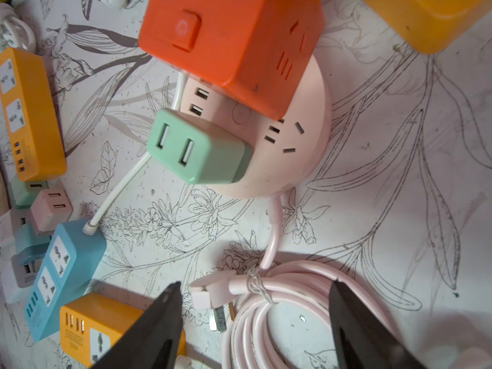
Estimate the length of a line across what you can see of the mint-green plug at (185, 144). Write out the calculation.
Actual span ≈ 5.6 cm
Edge pixels: (151, 126), (242, 175)
Apparent span = √((242 - 151)² + (175 - 126)²) = 103 px
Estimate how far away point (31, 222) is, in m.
0.304
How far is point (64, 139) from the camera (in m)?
0.299
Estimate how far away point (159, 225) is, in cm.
21.9
